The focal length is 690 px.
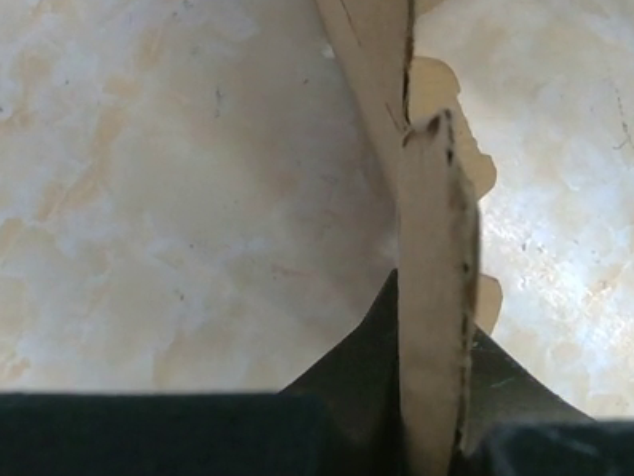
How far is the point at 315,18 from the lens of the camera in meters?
0.277

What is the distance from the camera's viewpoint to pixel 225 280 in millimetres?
259

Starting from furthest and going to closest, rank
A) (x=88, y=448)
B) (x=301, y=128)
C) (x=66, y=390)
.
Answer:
(x=301, y=128) → (x=66, y=390) → (x=88, y=448)

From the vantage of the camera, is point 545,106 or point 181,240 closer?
point 181,240

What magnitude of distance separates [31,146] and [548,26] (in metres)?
0.212

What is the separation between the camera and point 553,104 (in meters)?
0.282

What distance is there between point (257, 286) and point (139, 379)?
0.050 meters

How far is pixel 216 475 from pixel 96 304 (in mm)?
232

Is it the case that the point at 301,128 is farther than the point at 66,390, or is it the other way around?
the point at 301,128

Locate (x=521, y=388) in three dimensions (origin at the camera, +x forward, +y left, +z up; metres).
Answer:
(0.083, -0.025, -0.018)

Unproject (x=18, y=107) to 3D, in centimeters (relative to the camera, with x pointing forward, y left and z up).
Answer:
(26.1, 10.5, 4.7)

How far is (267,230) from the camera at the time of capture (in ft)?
0.861

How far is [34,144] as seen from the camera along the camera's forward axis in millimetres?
260

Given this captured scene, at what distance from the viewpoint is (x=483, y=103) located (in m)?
0.279

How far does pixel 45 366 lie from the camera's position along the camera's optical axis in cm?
24.9

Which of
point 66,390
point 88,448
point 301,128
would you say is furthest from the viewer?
point 301,128

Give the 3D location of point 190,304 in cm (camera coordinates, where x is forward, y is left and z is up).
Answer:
(25.6, 4.3, -2.3)

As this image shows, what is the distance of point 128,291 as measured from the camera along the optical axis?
0.837 ft

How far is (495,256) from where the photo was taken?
27.0 cm

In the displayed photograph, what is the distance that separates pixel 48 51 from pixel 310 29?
0.318 feet

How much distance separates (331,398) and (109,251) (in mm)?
191

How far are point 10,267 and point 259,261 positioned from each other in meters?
0.083

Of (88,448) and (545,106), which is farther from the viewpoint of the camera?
(545,106)
